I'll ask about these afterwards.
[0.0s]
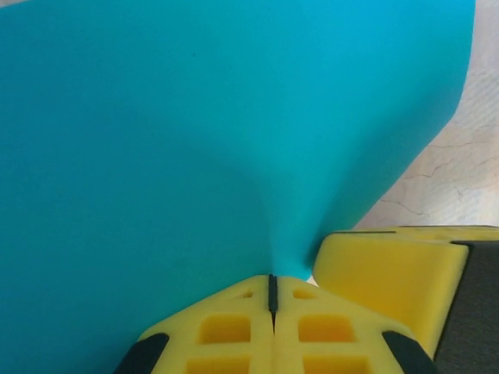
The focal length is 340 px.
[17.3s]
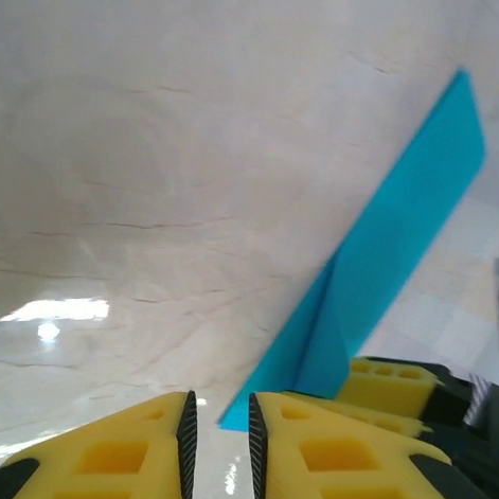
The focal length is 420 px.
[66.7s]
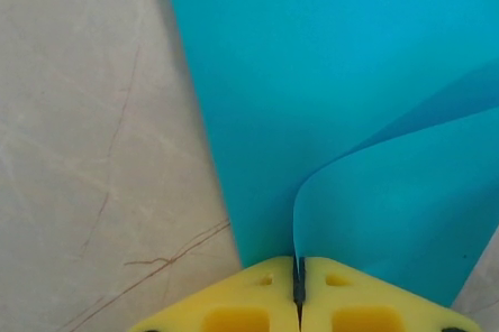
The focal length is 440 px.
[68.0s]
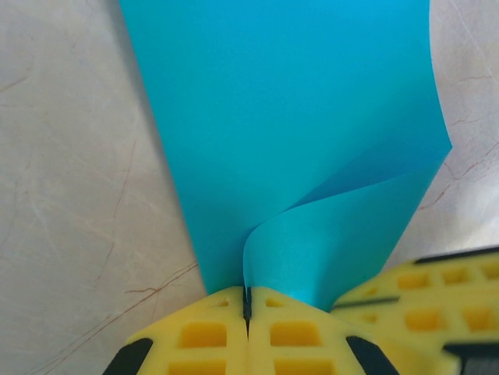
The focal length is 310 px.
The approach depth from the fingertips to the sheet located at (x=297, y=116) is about 2 cm.
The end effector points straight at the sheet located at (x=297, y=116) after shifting 1 cm to the right and 5 cm up.
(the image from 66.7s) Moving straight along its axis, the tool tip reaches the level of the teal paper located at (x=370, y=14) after 2 cm.
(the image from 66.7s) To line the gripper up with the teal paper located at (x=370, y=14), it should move 1 cm to the right and 5 cm up.
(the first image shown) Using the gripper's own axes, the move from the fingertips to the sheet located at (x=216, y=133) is 1 cm to the left, 4 cm up and 1 cm forward.
